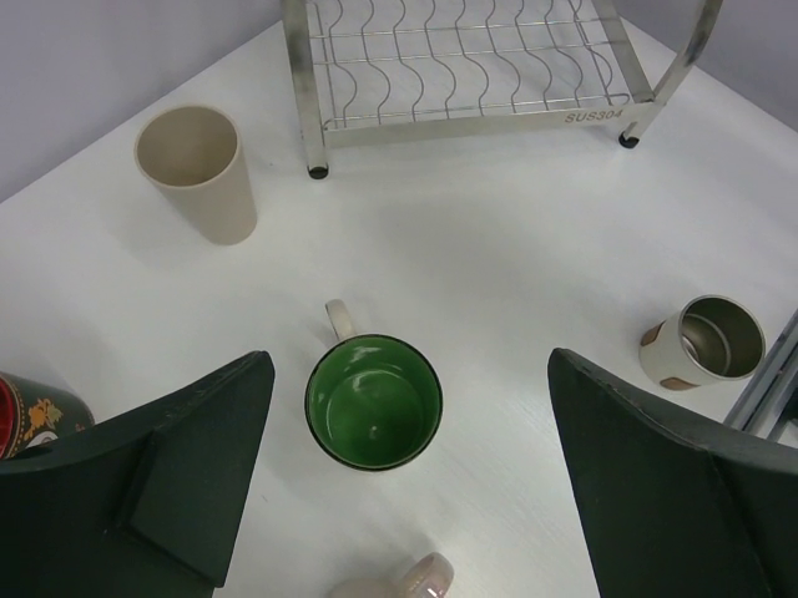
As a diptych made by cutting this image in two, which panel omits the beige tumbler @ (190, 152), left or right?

right

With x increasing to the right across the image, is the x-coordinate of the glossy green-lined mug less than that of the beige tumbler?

no

